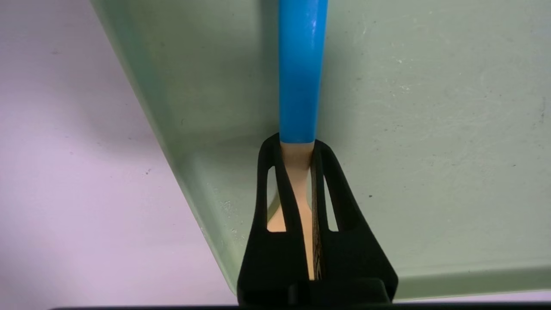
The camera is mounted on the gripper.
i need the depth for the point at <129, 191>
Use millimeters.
149 mm.
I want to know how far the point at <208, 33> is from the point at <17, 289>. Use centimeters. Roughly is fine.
24 cm.
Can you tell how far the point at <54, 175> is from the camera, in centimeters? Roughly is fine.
14 cm.
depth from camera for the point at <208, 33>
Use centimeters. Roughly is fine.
10 cm.
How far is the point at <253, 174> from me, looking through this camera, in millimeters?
137 mm.
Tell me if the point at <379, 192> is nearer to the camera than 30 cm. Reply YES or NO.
YES.
